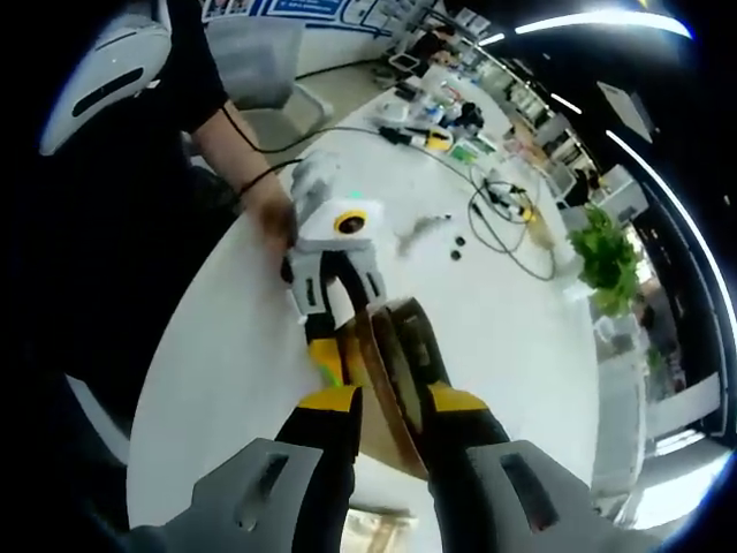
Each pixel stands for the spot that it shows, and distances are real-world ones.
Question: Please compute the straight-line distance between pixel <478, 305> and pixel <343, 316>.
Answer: 263 millimeters

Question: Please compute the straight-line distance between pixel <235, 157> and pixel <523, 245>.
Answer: 741 millimeters

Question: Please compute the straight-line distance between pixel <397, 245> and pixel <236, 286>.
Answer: 255 millimeters

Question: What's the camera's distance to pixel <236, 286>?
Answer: 250 millimeters

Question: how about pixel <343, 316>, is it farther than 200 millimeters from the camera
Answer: Yes

